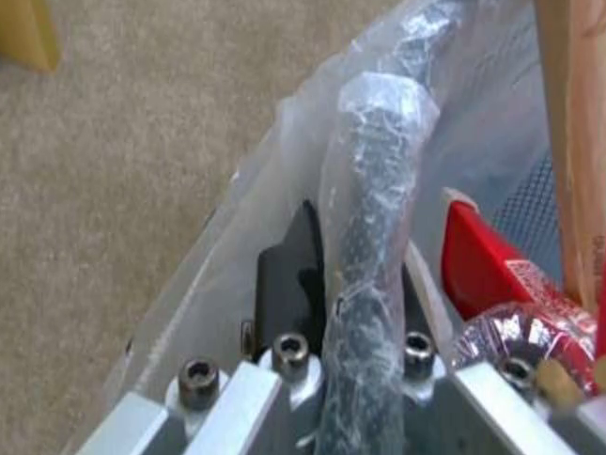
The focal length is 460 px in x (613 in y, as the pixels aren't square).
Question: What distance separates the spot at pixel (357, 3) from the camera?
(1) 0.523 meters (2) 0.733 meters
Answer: 2

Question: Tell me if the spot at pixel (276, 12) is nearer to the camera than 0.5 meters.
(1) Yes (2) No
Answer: 2

